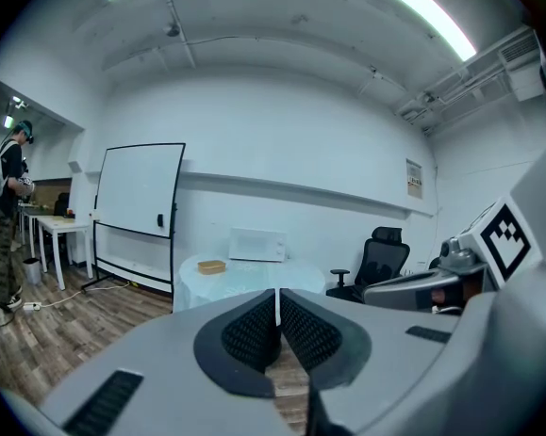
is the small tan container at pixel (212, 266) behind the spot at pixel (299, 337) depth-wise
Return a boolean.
true
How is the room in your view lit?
It is brightly lit, with a glowing light fixture on the ceiling.
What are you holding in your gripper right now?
Nothing; there is no object between the gripper's fingers.
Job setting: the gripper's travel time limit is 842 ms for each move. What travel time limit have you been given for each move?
842 ms
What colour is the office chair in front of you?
Black
